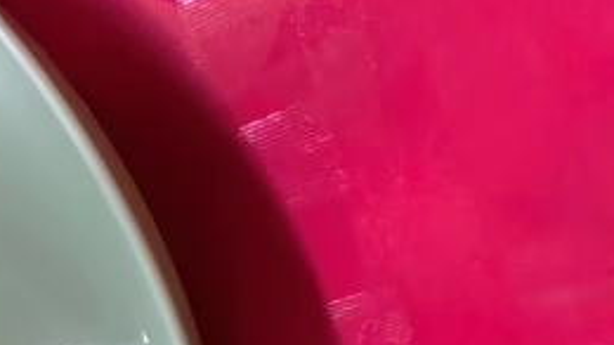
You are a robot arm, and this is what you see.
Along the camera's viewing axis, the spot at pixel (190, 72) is 0.097 meters out.
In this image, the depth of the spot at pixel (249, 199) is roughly 0.099 meters.
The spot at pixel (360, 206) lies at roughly 0.096 meters from the camera.
